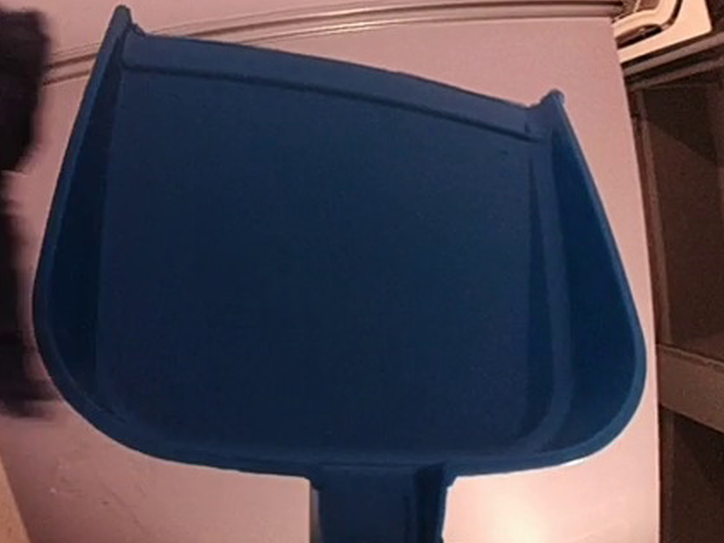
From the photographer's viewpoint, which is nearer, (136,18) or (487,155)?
(487,155)

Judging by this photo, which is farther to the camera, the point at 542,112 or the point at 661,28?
the point at 661,28

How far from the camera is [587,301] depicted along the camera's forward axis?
13.3 cm

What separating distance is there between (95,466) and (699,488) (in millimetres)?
3518

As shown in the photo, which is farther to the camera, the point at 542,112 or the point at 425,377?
the point at 542,112

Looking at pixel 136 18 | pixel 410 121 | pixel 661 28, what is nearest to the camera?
pixel 410 121

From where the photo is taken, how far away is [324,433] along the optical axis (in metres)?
0.114

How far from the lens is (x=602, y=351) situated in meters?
0.124

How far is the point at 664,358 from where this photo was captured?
9.751 feet

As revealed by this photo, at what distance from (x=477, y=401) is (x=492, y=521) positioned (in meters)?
0.813

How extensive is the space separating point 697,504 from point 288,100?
3.883 metres

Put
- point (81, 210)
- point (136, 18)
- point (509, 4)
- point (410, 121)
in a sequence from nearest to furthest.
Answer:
point (81, 210) → point (410, 121) → point (136, 18) → point (509, 4)

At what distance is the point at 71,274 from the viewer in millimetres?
100

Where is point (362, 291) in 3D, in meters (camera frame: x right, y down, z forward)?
(0.000, 0.004, 0.129)

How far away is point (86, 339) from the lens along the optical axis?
104 mm

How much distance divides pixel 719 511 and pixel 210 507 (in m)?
3.532

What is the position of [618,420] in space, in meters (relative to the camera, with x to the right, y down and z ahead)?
(0.049, 0.029, 0.108)

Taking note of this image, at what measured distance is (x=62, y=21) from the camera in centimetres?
54.5

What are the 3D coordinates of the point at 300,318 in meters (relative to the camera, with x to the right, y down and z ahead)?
(-0.013, 0.010, 0.123)

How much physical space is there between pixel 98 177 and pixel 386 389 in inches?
2.94

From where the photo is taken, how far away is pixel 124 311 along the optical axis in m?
0.114

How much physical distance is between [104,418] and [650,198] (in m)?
3.270

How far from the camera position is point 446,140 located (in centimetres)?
15.2
